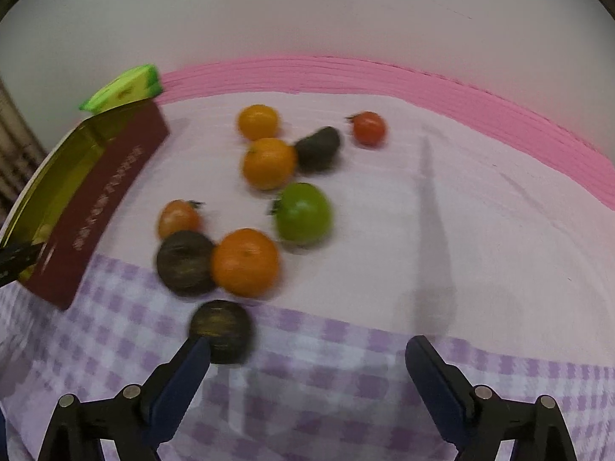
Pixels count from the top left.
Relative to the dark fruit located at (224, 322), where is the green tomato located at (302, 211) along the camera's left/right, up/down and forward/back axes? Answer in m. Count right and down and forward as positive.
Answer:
[0.039, -0.058, 0.017]
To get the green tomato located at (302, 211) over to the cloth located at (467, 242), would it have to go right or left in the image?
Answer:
right
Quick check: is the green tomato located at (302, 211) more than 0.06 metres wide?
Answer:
No
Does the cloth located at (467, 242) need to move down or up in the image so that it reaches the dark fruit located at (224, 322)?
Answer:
down
